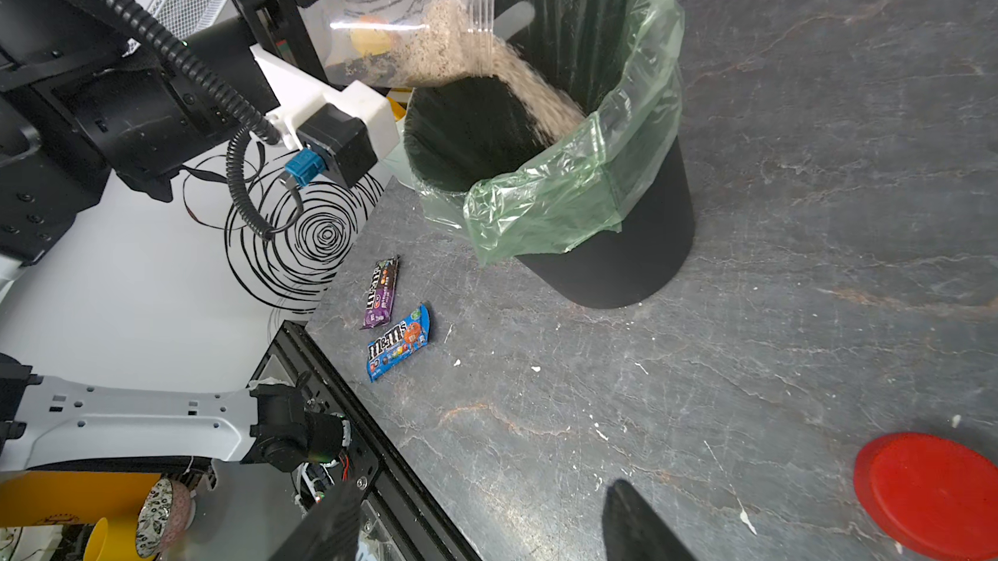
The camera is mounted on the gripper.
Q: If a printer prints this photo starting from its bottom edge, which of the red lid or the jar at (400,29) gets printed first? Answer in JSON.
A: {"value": "the red lid"}
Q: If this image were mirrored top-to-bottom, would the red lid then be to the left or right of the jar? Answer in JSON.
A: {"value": "right"}
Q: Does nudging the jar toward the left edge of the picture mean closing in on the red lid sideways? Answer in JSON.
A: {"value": "no"}
